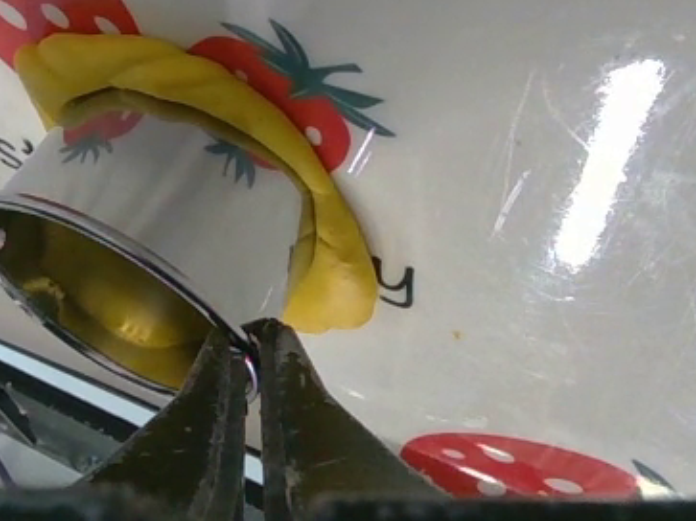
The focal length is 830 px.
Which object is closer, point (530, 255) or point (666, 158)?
point (666, 158)

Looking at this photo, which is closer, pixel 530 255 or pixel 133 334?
pixel 530 255

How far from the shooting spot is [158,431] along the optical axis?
9.0cm

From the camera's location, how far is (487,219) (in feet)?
0.45

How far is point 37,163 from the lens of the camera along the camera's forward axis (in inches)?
5.40

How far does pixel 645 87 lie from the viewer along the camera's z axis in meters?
0.10

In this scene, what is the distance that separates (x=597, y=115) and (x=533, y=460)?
0.384ft

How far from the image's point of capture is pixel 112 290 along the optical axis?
0.17m

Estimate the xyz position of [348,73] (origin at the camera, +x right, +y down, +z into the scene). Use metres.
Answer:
(0.000, -0.028, 0.123)

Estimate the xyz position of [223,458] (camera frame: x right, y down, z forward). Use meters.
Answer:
(-0.013, 0.020, 0.085)

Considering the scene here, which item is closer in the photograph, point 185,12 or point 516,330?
point 185,12

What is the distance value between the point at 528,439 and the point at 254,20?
12.2cm

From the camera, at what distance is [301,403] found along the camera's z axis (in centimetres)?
10.2

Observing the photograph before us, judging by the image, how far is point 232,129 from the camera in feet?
0.47

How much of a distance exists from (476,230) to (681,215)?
33 mm

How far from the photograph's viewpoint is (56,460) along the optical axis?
0.48 m

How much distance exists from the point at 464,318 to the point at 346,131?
5.1cm
